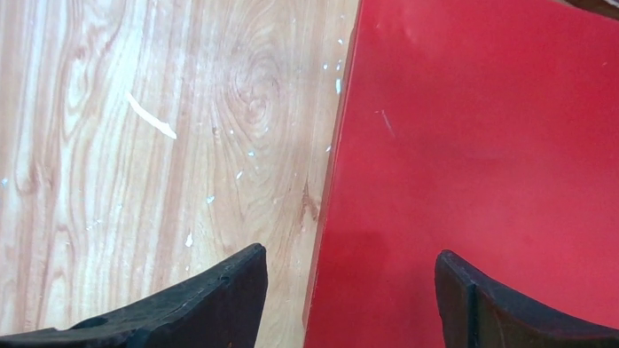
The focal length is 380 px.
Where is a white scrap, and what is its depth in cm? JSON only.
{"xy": [153, 118], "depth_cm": 20.7}
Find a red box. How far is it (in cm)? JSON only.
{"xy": [543, 151], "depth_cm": 17.6}
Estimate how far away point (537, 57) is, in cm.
17.3
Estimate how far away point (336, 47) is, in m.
0.23
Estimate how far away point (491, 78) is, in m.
0.17
